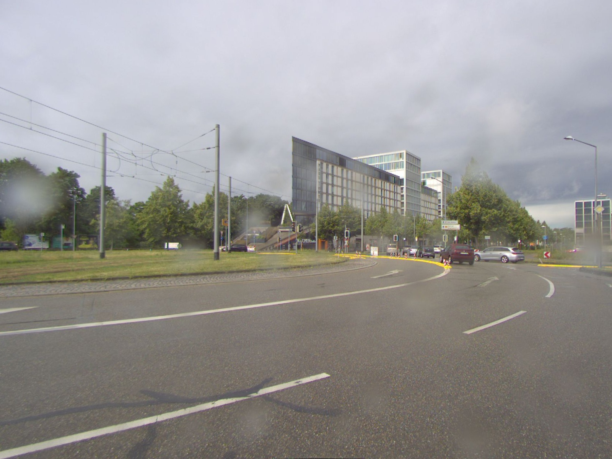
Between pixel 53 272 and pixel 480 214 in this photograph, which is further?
pixel 480 214

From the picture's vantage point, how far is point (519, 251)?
31.2m

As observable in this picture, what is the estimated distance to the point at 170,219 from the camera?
223 ft

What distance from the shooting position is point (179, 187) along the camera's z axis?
71.5 m

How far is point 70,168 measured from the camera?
76.8 m

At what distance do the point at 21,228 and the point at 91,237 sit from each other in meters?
11.5

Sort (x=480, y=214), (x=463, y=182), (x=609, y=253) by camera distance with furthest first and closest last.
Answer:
1. (x=463, y=182)
2. (x=480, y=214)
3. (x=609, y=253)

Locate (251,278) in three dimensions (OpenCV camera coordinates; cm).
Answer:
(-187, 164, 1322)

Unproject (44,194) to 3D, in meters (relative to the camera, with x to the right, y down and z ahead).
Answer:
(-47.56, -6.06, 71.51)

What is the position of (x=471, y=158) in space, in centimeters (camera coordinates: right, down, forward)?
(2686, -1108, 5970)

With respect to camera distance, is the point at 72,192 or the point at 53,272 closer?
the point at 53,272

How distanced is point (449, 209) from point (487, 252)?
81.5 feet

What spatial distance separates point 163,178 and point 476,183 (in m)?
54.2

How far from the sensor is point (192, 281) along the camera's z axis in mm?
11916

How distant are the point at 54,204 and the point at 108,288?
77557mm

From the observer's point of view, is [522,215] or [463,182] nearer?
[463,182]

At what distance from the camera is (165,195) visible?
229 feet

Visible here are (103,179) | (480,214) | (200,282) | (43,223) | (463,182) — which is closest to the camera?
(200,282)

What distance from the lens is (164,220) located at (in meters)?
67.6

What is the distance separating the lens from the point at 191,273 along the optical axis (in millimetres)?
13513

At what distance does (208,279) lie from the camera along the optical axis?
1233 cm

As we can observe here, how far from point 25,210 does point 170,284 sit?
80.2 meters

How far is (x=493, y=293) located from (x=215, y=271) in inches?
380
